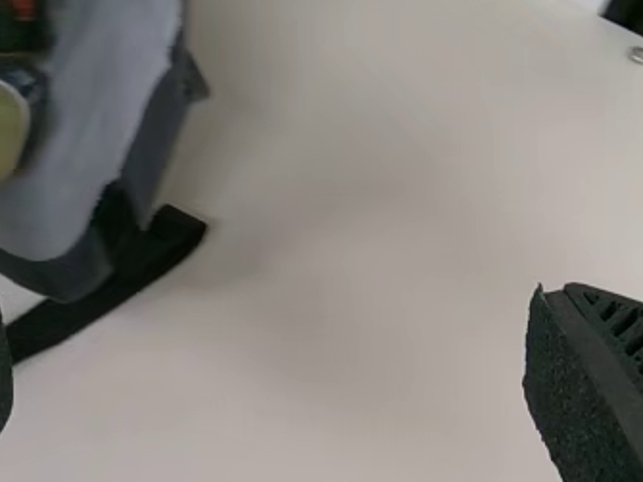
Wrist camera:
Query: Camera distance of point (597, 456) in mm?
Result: 88mm
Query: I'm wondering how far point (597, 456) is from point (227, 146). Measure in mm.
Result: 362mm
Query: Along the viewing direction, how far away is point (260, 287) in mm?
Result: 389mm
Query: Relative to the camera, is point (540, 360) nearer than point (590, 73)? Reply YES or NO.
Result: YES
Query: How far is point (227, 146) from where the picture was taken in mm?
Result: 431mm
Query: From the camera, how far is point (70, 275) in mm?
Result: 363mm
